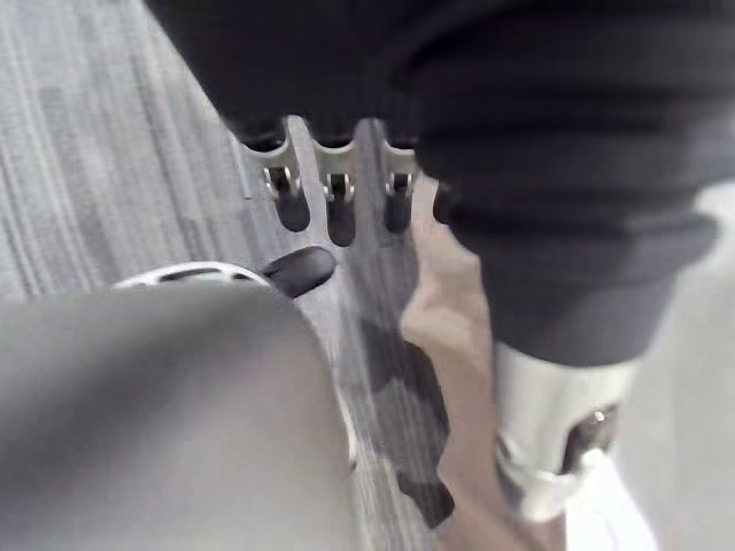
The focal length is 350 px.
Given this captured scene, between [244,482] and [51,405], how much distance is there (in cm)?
4.0

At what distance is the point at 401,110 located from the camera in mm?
69

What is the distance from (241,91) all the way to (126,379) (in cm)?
6.8

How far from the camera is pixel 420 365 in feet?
2.247

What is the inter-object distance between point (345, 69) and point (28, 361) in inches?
3.36

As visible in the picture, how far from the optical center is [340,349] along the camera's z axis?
2.094ft

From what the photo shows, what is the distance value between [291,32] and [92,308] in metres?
0.080

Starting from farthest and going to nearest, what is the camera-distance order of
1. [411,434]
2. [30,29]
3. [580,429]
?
1. [411,434]
2. [30,29]
3. [580,429]

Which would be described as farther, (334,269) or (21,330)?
(334,269)

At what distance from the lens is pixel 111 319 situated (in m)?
0.085

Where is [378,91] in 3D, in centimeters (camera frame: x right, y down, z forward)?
(0.0, -3.7, 6.7)

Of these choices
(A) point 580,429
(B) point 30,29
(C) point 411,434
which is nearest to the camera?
(A) point 580,429

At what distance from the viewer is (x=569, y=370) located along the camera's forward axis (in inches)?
2.38

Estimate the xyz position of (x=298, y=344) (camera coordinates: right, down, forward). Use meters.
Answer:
(-0.026, 0.019, 0.113)

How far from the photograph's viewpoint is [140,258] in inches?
20.70

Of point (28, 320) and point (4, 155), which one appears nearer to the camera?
point (28, 320)

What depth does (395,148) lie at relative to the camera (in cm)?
13.6

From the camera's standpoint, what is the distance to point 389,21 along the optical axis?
52 millimetres

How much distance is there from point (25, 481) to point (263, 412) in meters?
0.044

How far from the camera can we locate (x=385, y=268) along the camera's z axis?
644mm

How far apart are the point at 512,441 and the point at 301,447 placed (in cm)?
5.5

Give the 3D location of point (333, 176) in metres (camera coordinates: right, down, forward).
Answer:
(-0.021, -0.051, 0.161)

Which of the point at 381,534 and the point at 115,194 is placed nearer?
the point at 115,194
